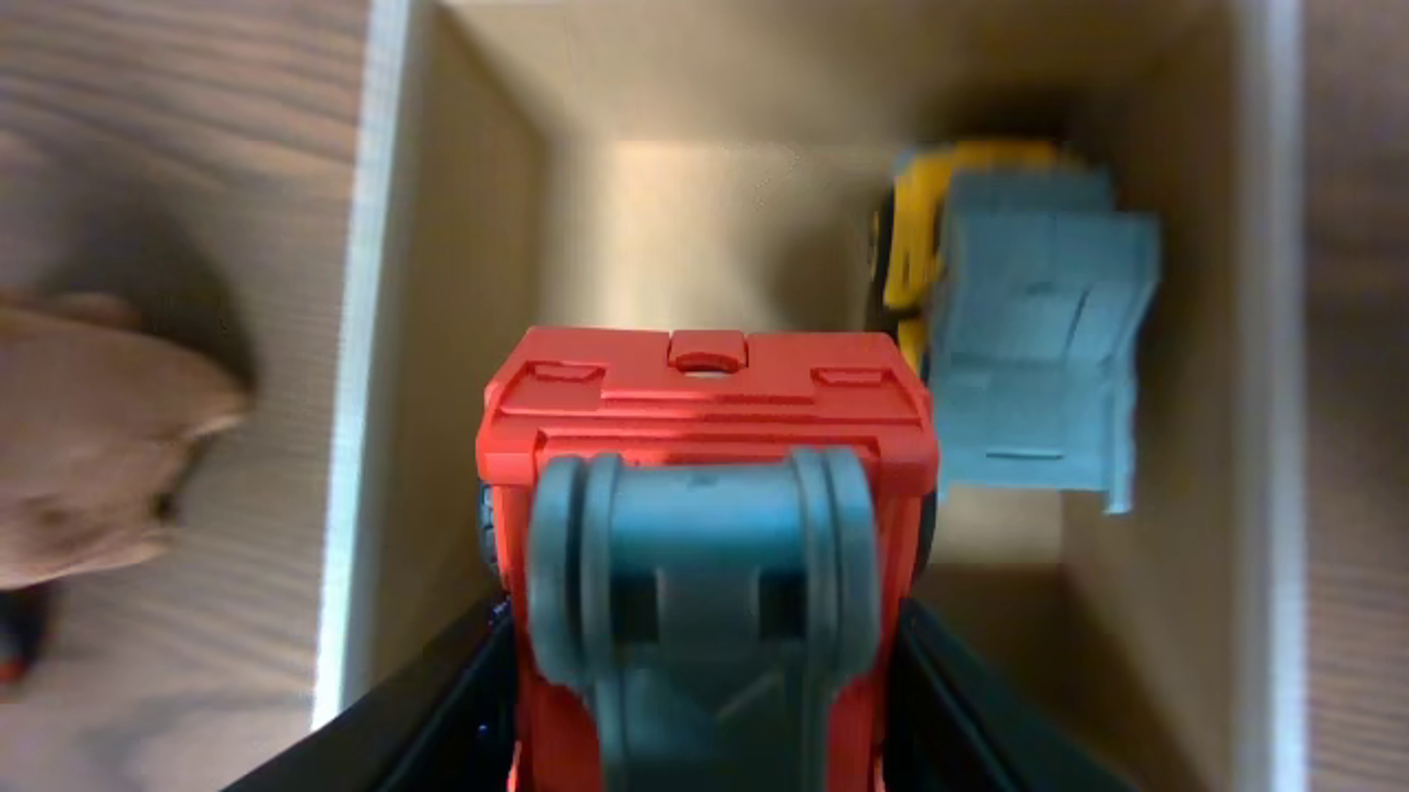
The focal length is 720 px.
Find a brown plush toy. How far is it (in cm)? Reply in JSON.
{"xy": [115, 397], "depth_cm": 22.0}
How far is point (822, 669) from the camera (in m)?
0.072
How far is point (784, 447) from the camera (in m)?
0.079
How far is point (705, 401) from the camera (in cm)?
8.4
